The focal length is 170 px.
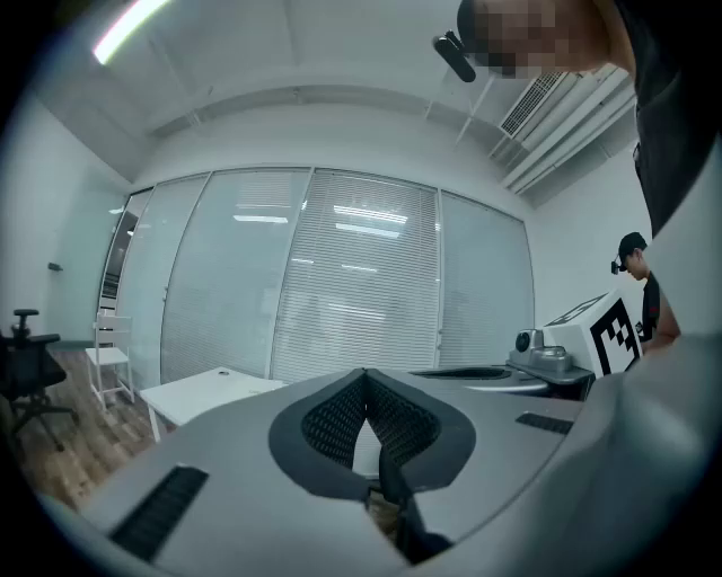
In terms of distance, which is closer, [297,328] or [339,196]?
[297,328]

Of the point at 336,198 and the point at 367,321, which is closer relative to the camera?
the point at 367,321

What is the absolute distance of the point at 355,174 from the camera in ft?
4.046

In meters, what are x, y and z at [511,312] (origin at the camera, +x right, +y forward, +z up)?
(1.220, 1.116, -0.213)

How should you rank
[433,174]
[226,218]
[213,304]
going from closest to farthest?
[213,304] < [226,218] < [433,174]

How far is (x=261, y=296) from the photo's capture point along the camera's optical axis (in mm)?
1020

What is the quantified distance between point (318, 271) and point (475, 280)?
1137mm

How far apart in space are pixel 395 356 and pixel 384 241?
771 mm

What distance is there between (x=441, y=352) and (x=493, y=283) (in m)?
0.697

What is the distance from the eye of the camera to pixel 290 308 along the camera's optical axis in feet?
3.396

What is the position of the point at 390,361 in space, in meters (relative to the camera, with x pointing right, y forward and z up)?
(0.183, 1.012, -0.470)

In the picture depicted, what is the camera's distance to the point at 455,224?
3.978 ft

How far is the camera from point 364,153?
1.259 meters

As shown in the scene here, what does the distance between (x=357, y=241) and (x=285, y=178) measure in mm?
823

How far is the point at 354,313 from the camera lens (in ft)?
3.463

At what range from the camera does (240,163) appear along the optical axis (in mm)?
1147

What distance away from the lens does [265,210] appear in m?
1.123

